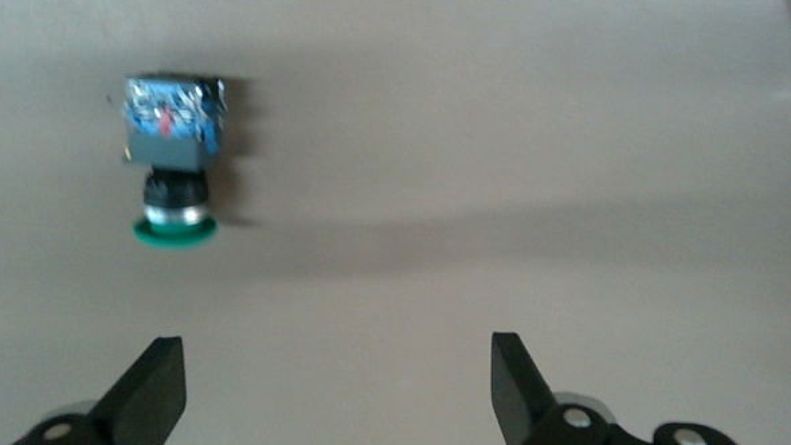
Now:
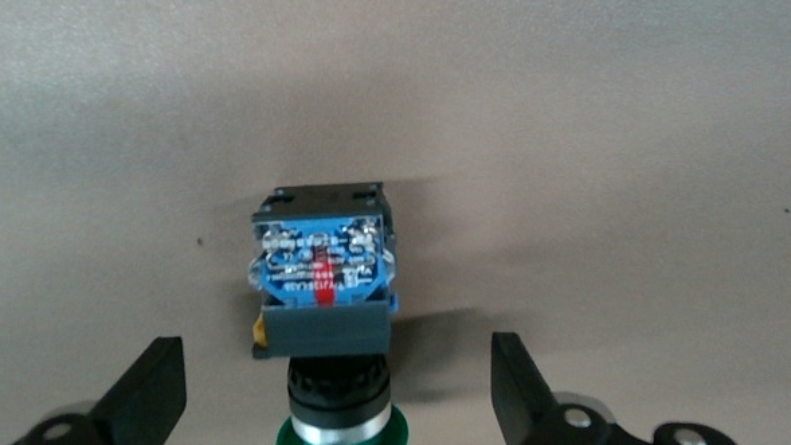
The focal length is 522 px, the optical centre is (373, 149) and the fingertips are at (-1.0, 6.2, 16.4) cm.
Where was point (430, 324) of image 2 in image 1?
[247, 177]
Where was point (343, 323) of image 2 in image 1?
[173, 149]
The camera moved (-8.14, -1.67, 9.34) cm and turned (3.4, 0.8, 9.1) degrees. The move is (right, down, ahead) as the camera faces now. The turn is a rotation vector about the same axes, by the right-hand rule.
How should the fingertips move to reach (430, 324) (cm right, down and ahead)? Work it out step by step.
Same point in image 1: (247, 177)
Lens distortion: small
Without the rotation = (247, 177) rotated by (-3.4, -0.8, -9.1) degrees = (247, 229)
Parallax in x = 247 - 430 = -183 px
Pixels from centre = 247 - 373 = -126 px
Depth = (focal length · move right - pixels from centre · move ahead) / parallax = (522 · (-8.14) - (-126) · 9.34) / (-183) = (-4249.08 - (-1176.84)) / (-183) = -3072.24 / (-183) = 16.8 cm
Right of the camera = (x - centre x) · depth / focal length = (430 - 373) · 16.8 / 522 = 1.8 cm
Down from the camera = (y - centre y) · depth / focal length = (324 - 149) · 16.8 / 522 = 5.6 cm
From the fingertips = (right, down, depth) - fingertips = (1.8, 5.6, 16.8) - (-1.0, 6.2, 16.4) = (2.8, -0.6, 0.4) cm
Would closing now pinch that exact spot? maybe
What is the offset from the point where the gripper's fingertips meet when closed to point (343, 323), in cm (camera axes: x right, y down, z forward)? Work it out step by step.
Same point in image 1: (173, 149)
Lens distortion: small
Without the rotation = (173, 149) rotated by (-3.4, -0.8, -9.1) degrees = (169, 213)
Parallax in x = 169 - 343 = -174 px
Pixels from centre = 169 - 373 = -204 px
Depth = (focal length · move right - pixels from centre · move ahead) / parallax = (522 · (-8.14) - (-204) · 9.34) / (-174) = (-4249.08 - (-1905.36)) / (-174) = -2343.72 / (-174) = 13.5 cm
Right of the camera = (x - centre x) · depth / focal length = (343 - 373) · 13.5 / 522 = -0.8 cm
Down from the camera = (y - centre y) · depth / focal length = (323 - 149) · 13.5 / 522 = 4.5 cm
From the fingertips = (right, down, depth) - fingertips = (-0.8, 4.5, 13.5) - (-1.0, 6.2, 16.4) = (0.2, -1.7, -2.9) cm
Would closing now pinch that exact spot? no
